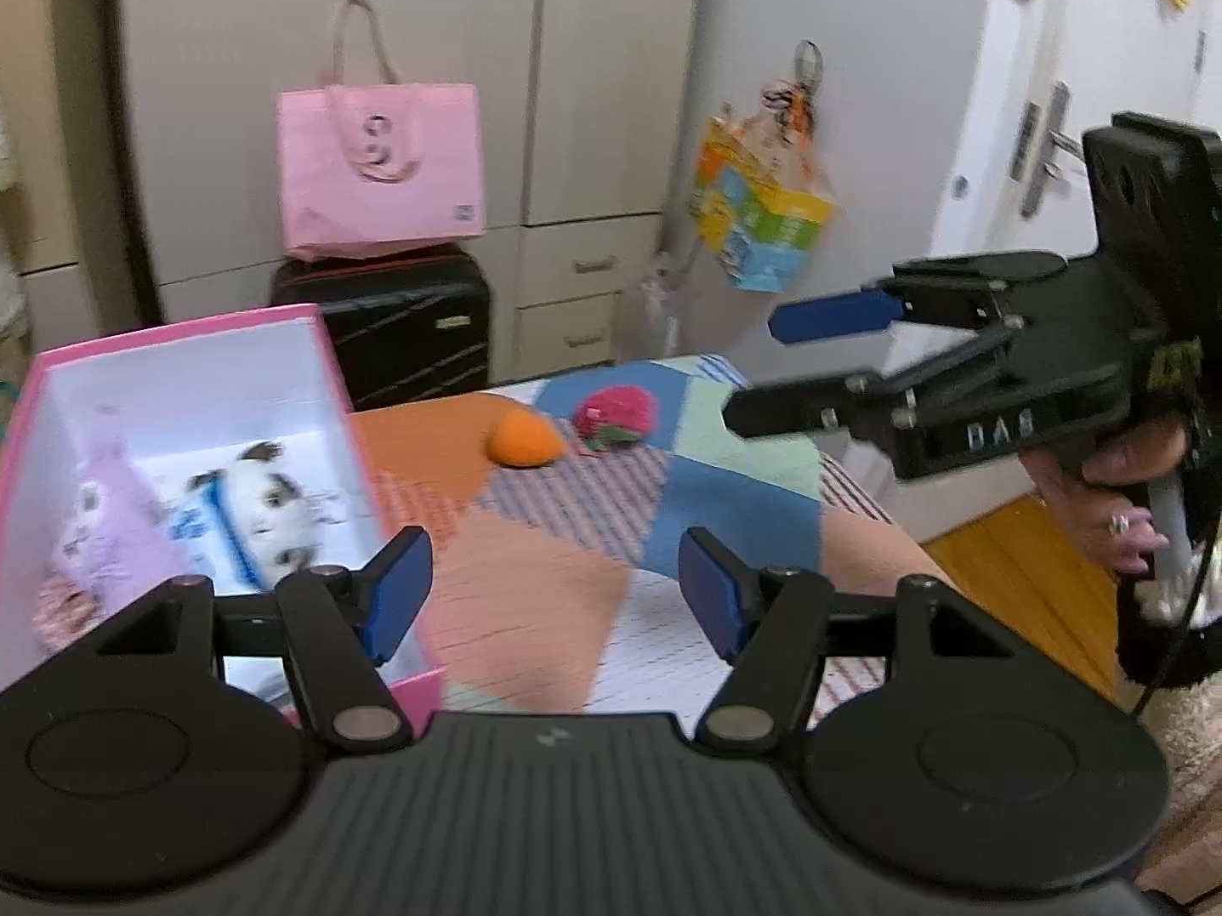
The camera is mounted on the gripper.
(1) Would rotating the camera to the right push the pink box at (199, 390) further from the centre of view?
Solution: yes
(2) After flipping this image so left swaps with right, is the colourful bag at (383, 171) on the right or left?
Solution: right
